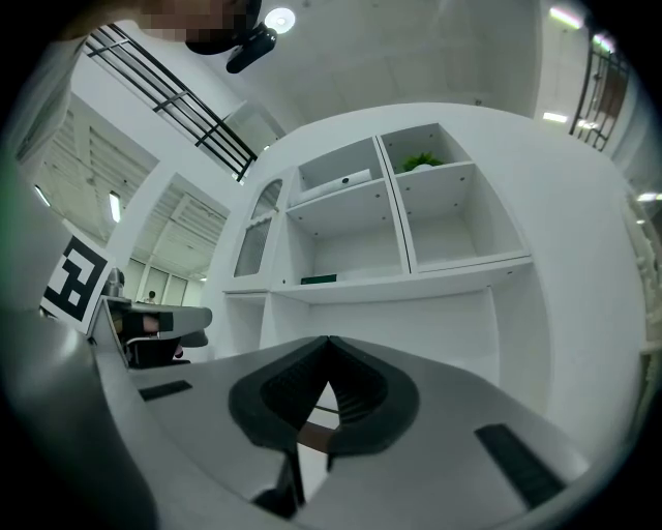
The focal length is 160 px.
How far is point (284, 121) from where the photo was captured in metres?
2.691

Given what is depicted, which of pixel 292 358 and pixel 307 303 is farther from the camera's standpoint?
pixel 307 303

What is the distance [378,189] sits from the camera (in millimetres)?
468

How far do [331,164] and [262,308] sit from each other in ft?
2.590

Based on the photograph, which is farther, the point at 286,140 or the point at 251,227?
the point at 286,140

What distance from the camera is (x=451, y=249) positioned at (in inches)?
19.13

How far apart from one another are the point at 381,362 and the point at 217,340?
690 millimetres

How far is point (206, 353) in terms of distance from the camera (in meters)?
0.788

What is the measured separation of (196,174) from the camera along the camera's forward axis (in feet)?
4.174

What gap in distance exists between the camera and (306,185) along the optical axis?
76.8cm

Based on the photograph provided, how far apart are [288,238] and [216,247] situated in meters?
1.324

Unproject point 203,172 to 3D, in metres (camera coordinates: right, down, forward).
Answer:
(-1.488, -1.033, 1.352)

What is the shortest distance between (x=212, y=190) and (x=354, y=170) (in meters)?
1.725

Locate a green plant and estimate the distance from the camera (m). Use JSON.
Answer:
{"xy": [418, 160], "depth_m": 0.468}

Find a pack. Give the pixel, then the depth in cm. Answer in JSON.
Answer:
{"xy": [320, 278], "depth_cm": 57.8}

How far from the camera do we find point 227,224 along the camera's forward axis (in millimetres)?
1526

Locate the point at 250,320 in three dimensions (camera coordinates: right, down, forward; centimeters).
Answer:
(-37.3, 27.0, 64.6)

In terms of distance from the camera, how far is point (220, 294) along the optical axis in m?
1.020

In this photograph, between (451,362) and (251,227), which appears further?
(251,227)
